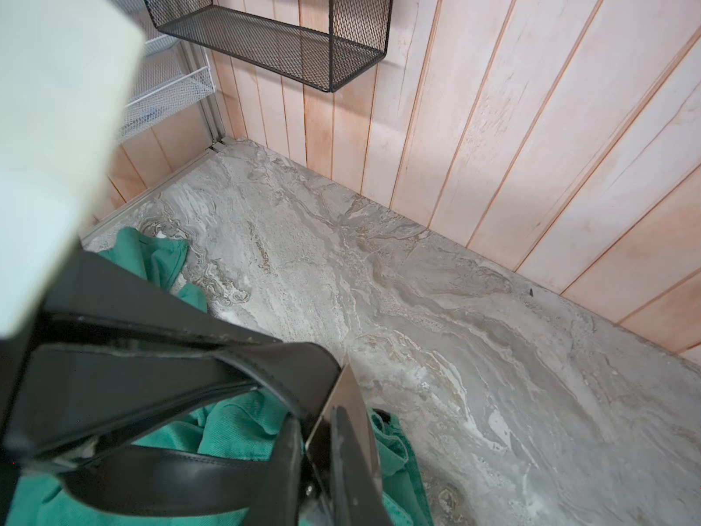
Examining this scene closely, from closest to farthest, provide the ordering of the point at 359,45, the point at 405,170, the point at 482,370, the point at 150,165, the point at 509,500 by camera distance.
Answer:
the point at 509,500, the point at 359,45, the point at 482,370, the point at 405,170, the point at 150,165

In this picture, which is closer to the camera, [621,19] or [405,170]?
[621,19]

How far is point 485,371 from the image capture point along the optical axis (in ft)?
1.323

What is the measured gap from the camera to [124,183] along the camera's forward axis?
55.4cm

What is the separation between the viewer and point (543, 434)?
367 mm

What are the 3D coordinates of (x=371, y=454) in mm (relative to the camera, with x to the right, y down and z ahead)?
(6, 57, 96)

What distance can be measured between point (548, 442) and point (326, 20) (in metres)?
0.568

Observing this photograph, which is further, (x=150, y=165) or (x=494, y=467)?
(x=150, y=165)

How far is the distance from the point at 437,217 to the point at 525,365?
0.245 m

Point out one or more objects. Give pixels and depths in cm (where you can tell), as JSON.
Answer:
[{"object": "strap", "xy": [169, 473]}, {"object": "shiny buckle", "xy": [341, 409], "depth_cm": 9.0}]

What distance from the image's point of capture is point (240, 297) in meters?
0.449

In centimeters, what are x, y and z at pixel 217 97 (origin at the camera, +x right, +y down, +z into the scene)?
(-31.5, -36.4, 65.4)

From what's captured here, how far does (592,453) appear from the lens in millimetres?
359

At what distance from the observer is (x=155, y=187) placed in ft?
1.934

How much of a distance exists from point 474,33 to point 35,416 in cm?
45.3

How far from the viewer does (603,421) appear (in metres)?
0.377

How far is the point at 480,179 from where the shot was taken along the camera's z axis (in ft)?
1.494

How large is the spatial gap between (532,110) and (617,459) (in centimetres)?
37.4
